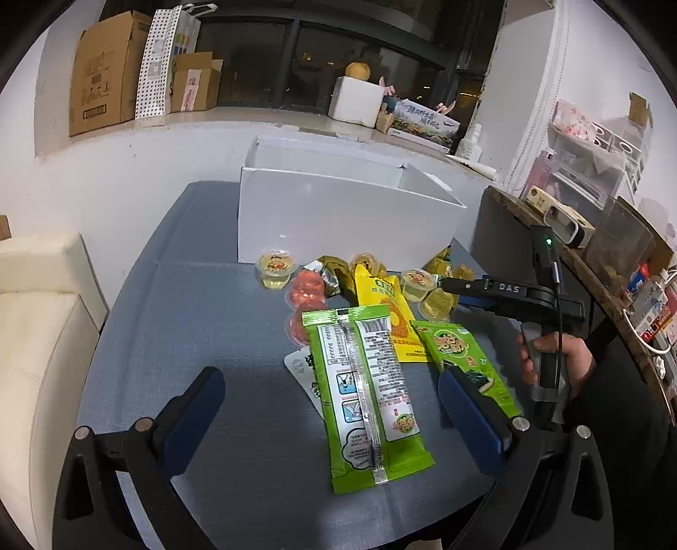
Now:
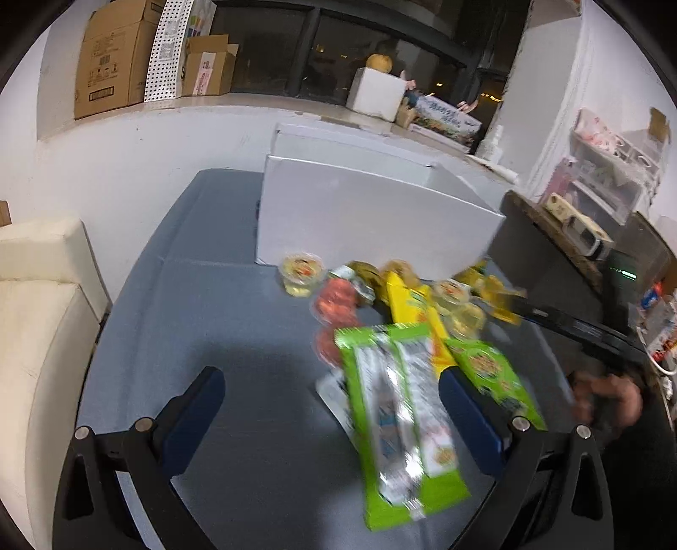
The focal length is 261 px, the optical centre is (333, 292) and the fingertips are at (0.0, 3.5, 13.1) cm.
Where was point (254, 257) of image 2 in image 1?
[237, 257]
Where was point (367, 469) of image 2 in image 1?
[330, 434]
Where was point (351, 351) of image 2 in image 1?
[315, 329]
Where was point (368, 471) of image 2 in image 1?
[332, 435]
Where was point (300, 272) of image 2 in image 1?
[275, 266]
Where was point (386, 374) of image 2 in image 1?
[347, 348]
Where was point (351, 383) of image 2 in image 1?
[315, 357]
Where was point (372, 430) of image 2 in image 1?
[334, 397]
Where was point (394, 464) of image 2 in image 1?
[357, 431]
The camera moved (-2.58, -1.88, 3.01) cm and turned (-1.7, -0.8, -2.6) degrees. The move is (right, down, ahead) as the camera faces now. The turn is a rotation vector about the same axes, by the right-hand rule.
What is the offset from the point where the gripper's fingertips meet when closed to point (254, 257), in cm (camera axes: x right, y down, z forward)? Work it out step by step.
In image 1: (237, 257)
Lens distortion: too large to triangulate
Estimated depth ≈ 28.0 cm
Right of the camera ≈ -8.8 cm
Down from the camera ≈ -3.9 cm
From the fingertips = (right, down, depth) - fingertips = (-8.8, -3.9, 28.0) - (0.0, 3.5, 13.1) = (-8.8, -7.4, 14.9) cm
Would the fingertips close on that exact spot? no
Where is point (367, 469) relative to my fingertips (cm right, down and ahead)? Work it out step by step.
In image 1: (330, 434)
Lens distortion: too large to triangulate
Estimated depth ≈ 14.3 cm
Right of the camera ≈ 2.2 cm
Down from the camera ≈ 11.7 cm
From the fingertips = (right, down, depth) - fingertips = (2.2, 11.7, 14.3) - (0.0, 3.5, 13.1) = (2.2, 8.2, 1.2) cm
Would the fingertips close on that exact spot? no
